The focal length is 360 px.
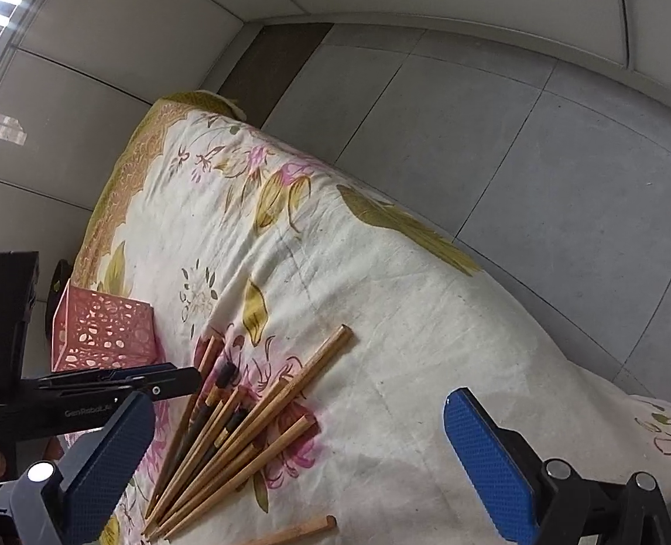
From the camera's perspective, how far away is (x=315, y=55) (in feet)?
2.713

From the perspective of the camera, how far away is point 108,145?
0.927 m

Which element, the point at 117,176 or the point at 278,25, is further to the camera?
the point at 278,25

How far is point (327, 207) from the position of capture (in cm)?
23.0

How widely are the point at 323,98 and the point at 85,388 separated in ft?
2.546

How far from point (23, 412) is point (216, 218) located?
0.233m

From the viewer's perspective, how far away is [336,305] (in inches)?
8.11

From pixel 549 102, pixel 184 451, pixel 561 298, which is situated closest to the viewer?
pixel 184 451

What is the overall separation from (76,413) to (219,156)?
0.281 metres

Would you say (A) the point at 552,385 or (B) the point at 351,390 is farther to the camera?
(B) the point at 351,390

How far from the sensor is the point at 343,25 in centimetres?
79.3

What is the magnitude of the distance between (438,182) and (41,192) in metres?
1.125

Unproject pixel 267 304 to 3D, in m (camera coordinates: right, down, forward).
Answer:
(-0.046, 0.022, 0.244)

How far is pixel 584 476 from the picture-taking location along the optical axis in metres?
0.105

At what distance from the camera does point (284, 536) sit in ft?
0.590

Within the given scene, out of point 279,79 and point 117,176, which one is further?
point 279,79

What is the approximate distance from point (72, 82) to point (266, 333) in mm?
1066

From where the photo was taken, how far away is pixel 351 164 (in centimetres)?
66.2

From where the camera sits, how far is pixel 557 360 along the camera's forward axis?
137 millimetres

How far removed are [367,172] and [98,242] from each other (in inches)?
19.47

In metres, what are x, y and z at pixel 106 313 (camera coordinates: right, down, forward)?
(-0.226, 0.038, 0.306)

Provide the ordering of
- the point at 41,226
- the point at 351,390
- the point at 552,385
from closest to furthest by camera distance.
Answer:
1. the point at 552,385
2. the point at 351,390
3. the point at 41,226

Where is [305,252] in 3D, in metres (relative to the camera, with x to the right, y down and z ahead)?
(-0.019, -0.013, 0.232)
